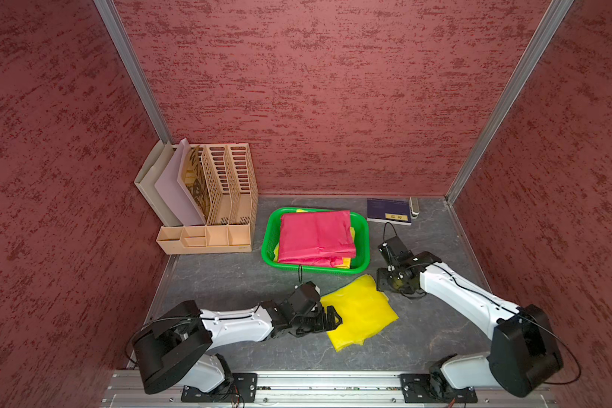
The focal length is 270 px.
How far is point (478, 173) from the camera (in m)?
1.081
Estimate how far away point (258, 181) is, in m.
1.197
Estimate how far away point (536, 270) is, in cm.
80.5
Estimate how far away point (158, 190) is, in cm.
86.2
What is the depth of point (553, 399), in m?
0.747
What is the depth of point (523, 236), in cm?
86.2
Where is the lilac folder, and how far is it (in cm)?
(171, 187), 91.9 cm
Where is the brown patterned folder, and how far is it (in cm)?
(195, 177), 101.4 cm
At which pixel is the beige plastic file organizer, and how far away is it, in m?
(232, 202), 1.179 m
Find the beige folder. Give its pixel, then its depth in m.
(145, 181), 0.855 m
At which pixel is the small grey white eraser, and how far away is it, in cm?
(413, 214), 114.3 cm
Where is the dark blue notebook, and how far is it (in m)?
(385, 211), 1.167 m
